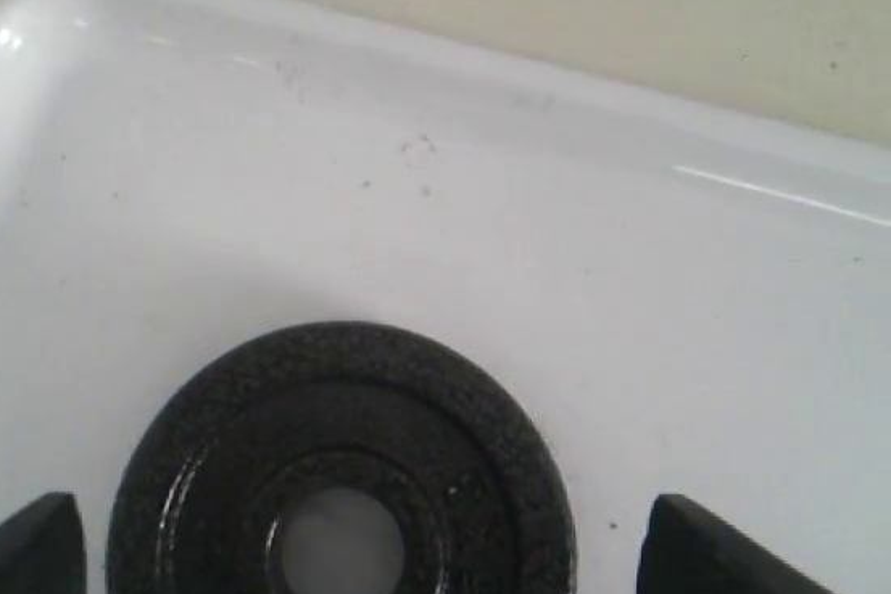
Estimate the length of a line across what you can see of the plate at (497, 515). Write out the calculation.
Real size ≈ 8.8 cm
Opposite edges: (108, 539), (574, 539)
Size in the image = 574 − 108 = 466 px
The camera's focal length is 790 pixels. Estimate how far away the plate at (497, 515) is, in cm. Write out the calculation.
Depth = focal length × real size / size in the image = 790 × 8.8 / 466 = 14.9 cm
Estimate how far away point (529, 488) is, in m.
0.145
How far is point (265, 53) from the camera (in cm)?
18.4
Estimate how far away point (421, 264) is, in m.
0.176
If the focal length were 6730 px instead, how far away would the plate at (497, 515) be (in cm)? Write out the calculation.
Depth = focal length × real size / size in the image = 6730 × 8.8 / 466 = 127.1 cm
